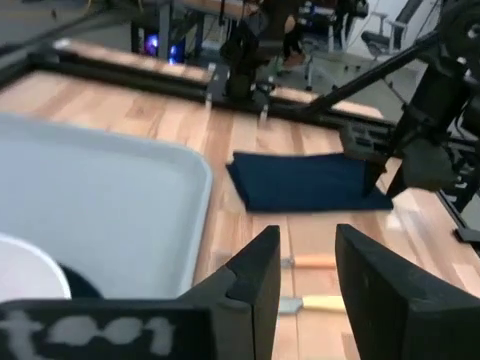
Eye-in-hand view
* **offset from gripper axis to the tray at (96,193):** left by 224 millimetres, then down by 81 millimetres
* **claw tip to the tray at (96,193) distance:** 342 millimetres
